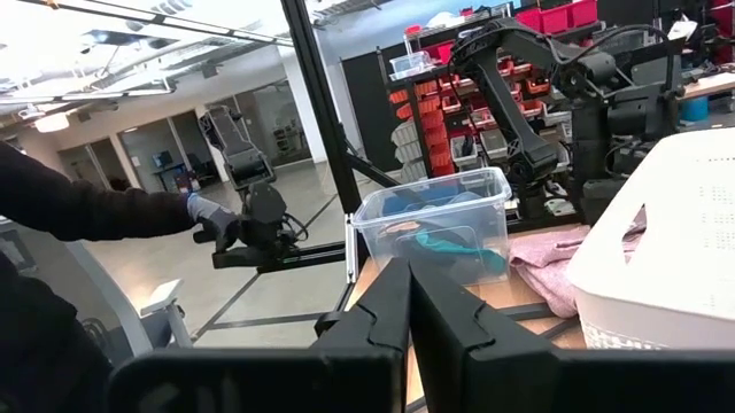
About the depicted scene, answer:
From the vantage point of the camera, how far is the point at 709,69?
6.475 feet

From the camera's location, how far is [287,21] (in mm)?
696

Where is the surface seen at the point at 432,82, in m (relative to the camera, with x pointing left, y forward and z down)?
(-0.431, 2.515, -0.860)

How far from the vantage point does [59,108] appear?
16.312 feet

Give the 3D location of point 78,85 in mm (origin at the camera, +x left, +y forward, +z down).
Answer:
(3795, 4794, -1611)

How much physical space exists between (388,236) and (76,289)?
1.135 m

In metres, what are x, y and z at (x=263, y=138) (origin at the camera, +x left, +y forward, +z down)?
(1.577, 5.549, -1.054)

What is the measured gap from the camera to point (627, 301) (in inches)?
6.52

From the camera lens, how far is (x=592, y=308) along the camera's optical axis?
0.186 metres

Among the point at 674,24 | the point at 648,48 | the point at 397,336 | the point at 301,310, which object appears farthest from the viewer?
the point at 674,24

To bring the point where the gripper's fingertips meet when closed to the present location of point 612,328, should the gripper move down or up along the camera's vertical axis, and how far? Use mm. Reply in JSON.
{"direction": "down", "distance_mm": 40}

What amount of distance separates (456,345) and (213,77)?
6.040 meters

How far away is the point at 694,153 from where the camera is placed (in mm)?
353

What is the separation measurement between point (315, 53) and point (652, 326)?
0.695m

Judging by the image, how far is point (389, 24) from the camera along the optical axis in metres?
4.954

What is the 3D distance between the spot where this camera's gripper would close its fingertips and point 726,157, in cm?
39.9

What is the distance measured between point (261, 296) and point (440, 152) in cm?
171.9

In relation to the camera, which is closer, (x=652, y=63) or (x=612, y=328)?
(x=612, y=328)

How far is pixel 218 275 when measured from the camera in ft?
11.007

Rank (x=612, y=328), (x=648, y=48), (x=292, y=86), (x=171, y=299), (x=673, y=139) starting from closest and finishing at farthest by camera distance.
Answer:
(x=612, y=328)
(x=673, y=139)
(x=171, y=299)
(x=648, y=48)
(x=292, y=86)

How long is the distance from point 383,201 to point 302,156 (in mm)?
5069

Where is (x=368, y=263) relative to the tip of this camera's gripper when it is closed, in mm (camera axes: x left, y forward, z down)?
(12, 681, 98)

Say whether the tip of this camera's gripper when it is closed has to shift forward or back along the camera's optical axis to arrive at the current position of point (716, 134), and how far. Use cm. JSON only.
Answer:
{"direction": "forward", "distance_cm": 23.1}

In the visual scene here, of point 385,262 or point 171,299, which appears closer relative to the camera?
point 385,262

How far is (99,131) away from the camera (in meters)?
5.168

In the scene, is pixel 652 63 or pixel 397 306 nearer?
pixel 397 306

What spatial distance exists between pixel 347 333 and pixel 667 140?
0.426 metres
